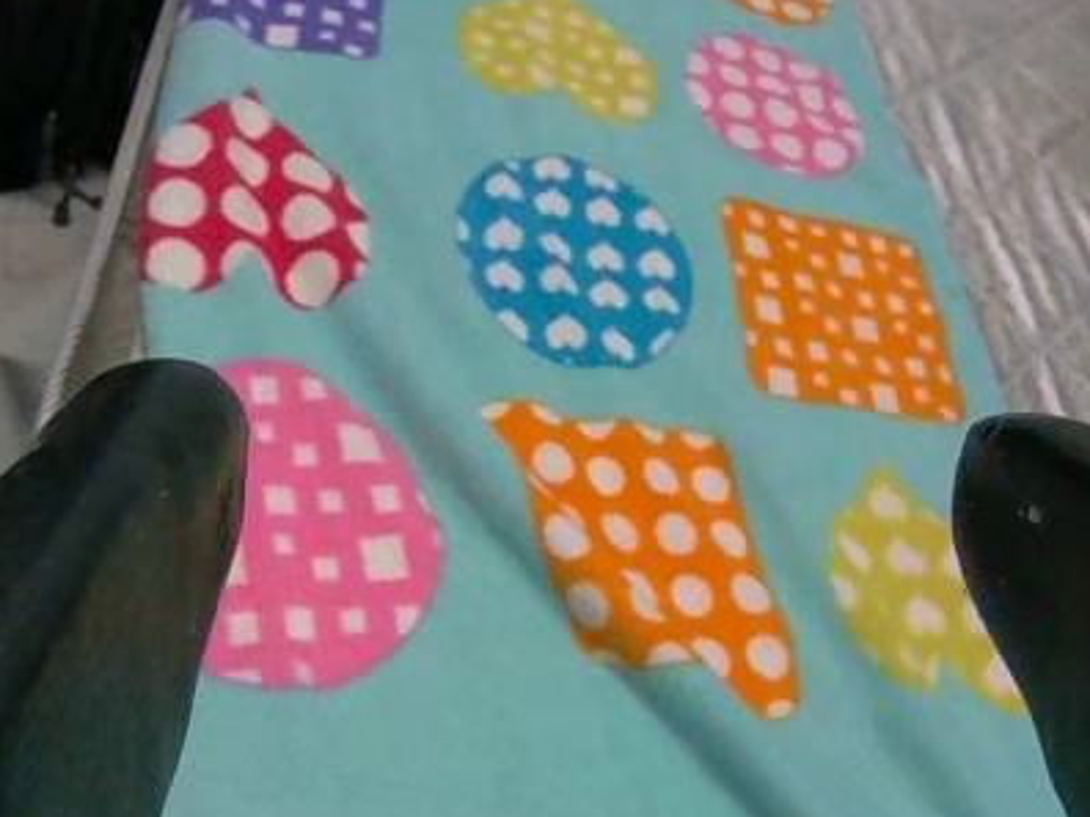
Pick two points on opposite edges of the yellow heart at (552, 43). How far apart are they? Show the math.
Actual size ≈ 12.3 cm
Opposite edges: (462, 19), (654, 70)
Size in the image = sqrt((654 - 462)^2 + (70 - 19)^2) = 199 px
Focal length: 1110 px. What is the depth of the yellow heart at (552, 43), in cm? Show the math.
Distance from the camera = focal length * actual size / size in the image = 1110 * 12.3 / 199 = 68.6 cm
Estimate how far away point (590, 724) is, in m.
0.417
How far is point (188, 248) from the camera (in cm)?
47.7
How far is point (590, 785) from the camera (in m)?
0.404
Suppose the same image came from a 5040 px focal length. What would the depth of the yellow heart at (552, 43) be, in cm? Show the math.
Distance from the camera = focal length * actual size / size in the image = 5040 * 12.3 / 199 = 311.5 cm
